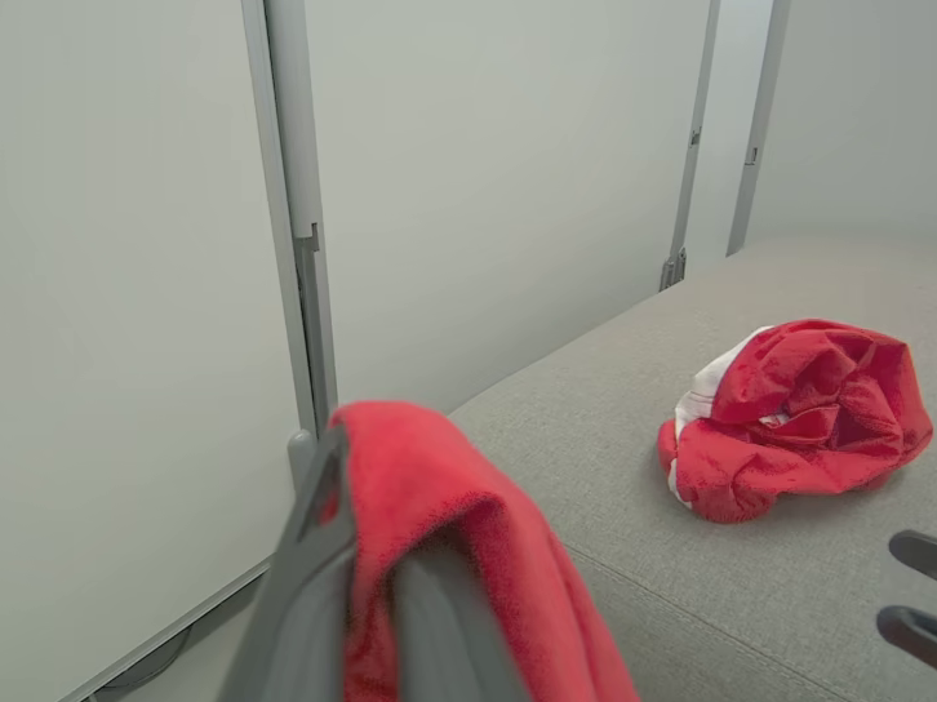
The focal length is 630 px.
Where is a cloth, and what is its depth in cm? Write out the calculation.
Pixel: (800, 420)
Endpoints: (660, 448), (916, 382)
Apparent size = sqrt((916 - 660)^2 + (448 - 382)^2) = 264 px
Actual size ≈ 19.1 cm
Distance from the camera = focal length * actual size / apparent size = 630 * 19.1 / 264 = 45.6 cm
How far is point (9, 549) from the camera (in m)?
0.593
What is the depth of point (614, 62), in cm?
107.7
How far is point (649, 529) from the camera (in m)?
0.463
